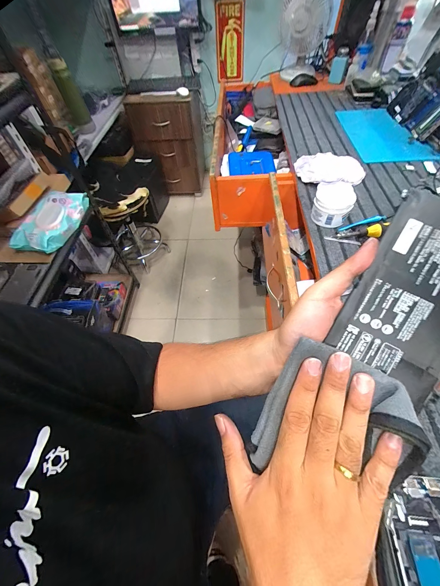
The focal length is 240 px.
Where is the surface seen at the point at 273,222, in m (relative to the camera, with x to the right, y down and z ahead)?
(0.129, -0.170, 0.577)

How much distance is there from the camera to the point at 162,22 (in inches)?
51.45

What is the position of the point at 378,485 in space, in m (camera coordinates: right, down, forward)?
(0.116, 0.142, 0.174)

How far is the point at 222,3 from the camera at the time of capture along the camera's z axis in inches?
50.95

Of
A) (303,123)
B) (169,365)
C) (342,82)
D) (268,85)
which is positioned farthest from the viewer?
(268,85)

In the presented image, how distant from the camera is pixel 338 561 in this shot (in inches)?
6.21

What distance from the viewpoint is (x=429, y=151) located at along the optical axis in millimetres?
649

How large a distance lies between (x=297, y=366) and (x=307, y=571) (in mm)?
130

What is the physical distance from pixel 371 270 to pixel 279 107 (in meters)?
1.076

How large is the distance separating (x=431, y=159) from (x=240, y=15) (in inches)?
59.44

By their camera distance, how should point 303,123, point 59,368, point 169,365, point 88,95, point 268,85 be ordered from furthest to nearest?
point 88,95 → point 268,85 → point 303,123 → point 169,365 → point 59,368

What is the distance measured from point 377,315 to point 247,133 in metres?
1.097

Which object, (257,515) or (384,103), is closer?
(257,515)

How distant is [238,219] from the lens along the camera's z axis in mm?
818

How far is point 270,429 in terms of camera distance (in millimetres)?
198

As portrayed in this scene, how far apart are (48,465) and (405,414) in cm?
27.9

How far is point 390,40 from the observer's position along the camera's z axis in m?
0.843

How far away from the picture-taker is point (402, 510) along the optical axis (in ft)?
0.809

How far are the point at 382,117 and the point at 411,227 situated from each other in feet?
2.940

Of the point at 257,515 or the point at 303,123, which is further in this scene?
the point at 303,123

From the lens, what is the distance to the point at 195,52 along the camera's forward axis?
1.450 metres

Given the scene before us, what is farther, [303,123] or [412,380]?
[303,123]

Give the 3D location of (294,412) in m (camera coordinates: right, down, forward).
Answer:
(0.060, 0.096, 0.190)
